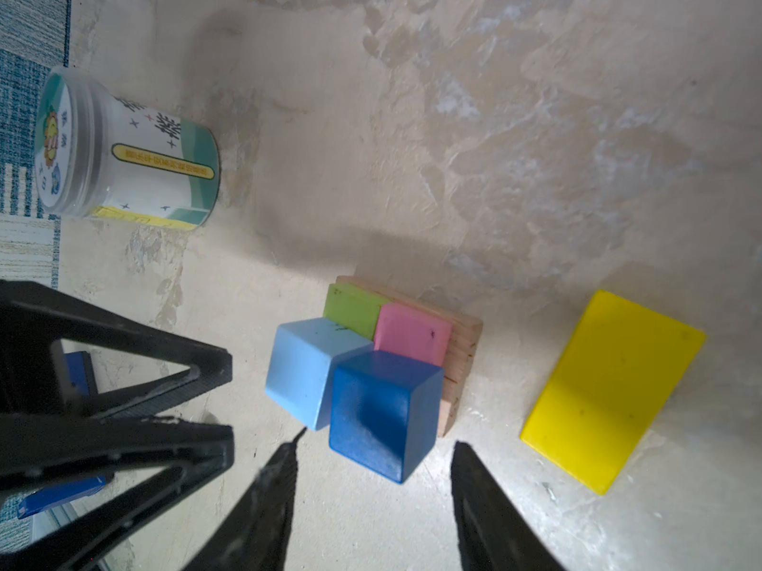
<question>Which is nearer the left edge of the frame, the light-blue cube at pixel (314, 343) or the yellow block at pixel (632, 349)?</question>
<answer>the light-blue cube</answer>
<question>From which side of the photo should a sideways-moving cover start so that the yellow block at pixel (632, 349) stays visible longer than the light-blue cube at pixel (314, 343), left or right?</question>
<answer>left</answer>
